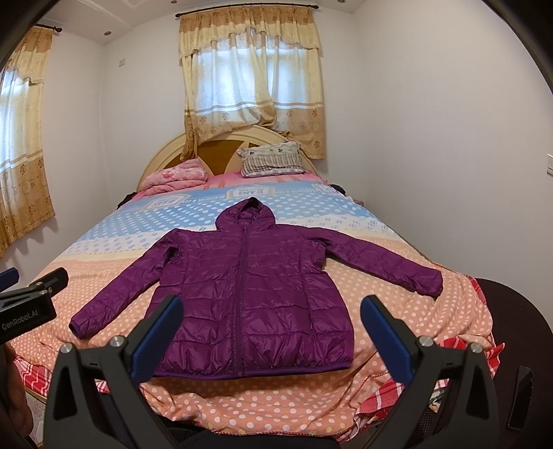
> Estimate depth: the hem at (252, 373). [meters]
0.295 m.
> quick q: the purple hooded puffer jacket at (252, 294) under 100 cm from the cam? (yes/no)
Yes.
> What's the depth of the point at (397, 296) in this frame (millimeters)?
397 mm.
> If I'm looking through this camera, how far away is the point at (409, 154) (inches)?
52.0 in.
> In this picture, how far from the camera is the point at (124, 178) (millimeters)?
1976 mm.
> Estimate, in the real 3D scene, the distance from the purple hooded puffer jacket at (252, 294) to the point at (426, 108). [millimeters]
1594 mm.
